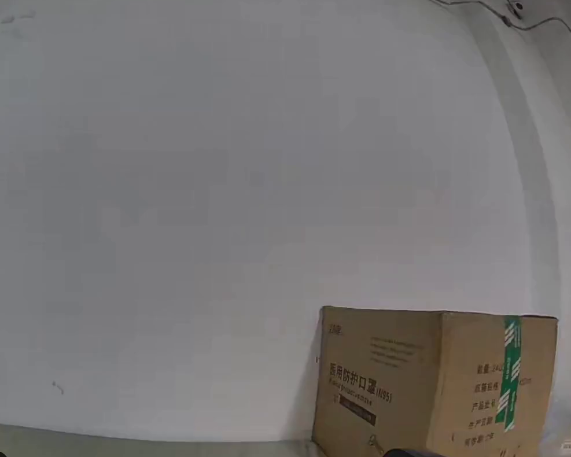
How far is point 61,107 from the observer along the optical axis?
1.04 m

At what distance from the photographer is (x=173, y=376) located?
95.0 centimetres

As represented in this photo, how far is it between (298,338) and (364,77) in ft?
3.91

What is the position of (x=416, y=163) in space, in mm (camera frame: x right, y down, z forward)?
(599, -305, 1442)

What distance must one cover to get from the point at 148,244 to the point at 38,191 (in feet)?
1.53

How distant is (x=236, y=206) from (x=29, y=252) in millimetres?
752

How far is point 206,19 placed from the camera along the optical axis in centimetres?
130.9

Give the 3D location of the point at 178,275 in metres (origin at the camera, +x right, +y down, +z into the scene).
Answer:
(-0.351, 0.152, 1.034)

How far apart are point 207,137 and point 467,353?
104.8 centimetres

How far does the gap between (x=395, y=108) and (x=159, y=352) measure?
1438 millimetres

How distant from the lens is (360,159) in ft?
4.43

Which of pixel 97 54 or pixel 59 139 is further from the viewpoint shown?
pixel 97 54

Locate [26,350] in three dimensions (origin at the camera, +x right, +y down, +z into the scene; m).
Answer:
(-0.857, 0.383, 0.797)

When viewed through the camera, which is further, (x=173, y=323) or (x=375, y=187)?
(x=375, y=187)

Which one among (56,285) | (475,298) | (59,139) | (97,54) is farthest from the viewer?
(475,298)

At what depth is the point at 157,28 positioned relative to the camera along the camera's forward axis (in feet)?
4.05

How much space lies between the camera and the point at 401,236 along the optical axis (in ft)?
4.40

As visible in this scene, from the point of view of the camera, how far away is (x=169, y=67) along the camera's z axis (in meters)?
1.20

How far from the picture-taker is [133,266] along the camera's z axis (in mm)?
993

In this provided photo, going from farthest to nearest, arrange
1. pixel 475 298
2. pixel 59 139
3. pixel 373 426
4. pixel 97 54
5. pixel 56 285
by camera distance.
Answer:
pixel 475 298
pixel 97 54
pixel 59 139
pixel 56 285
pixel 373 426

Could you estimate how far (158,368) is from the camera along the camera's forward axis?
0.94 m

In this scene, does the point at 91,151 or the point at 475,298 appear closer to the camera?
the point at 91,151

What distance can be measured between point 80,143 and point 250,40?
847 millimetres
